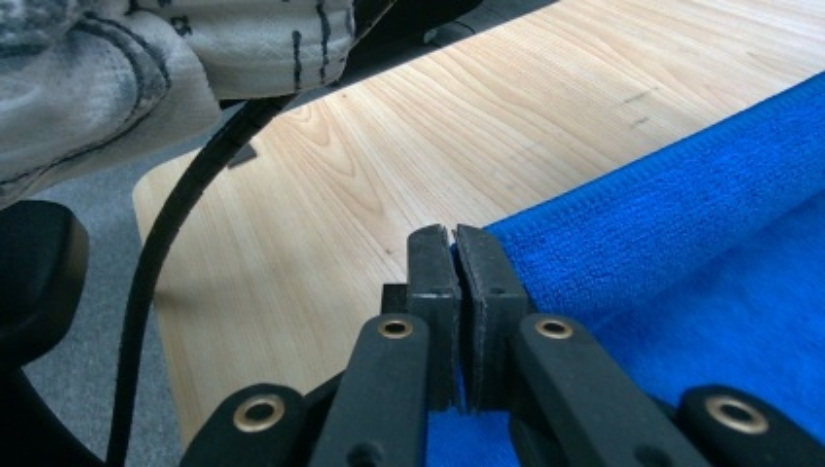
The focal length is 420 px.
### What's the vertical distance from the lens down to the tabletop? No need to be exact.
The camera is at 17 cm.

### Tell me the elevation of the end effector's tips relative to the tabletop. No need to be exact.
The drop is 8 cm.

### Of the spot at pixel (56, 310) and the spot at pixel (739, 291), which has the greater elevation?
It's the spot at pixel (56, 310).

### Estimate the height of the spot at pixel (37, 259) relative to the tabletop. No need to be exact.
It's 6 cm up.

